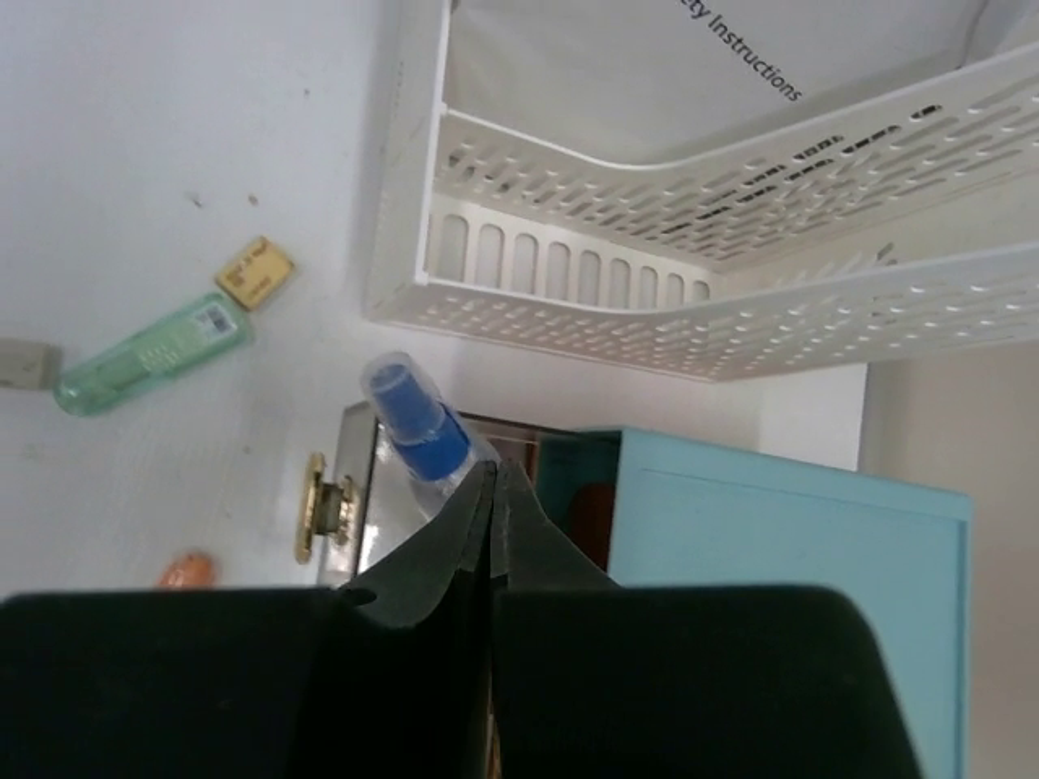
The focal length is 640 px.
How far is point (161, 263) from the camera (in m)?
0.310
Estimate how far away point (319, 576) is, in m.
0.314
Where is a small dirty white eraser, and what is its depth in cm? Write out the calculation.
Location: (26, 361)
Edges: (25, 389), (29, 340)
Size in pixels = sqrt((29 - 25)**2 + (389 - 340)**2) = 49 px
Physical size ~ 2.2 cm
Depth = focal length * physical size / size in pixels = 640 * 2.2 / 49 = 28.7 cm
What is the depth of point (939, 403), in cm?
50.4
